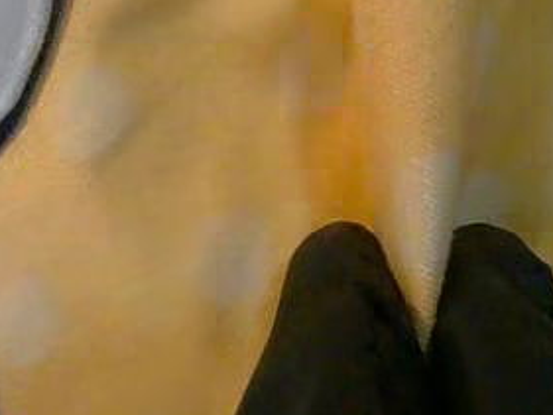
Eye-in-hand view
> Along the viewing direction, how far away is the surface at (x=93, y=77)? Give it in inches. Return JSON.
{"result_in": 4.6}
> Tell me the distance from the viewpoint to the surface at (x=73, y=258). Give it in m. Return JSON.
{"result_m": 0.114}
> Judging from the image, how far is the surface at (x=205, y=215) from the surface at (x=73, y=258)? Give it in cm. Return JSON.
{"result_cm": 2.0}
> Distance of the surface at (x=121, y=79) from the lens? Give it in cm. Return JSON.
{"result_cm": 11.7}
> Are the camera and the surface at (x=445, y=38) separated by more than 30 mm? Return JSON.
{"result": true}
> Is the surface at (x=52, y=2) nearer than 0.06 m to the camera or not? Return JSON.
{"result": false}
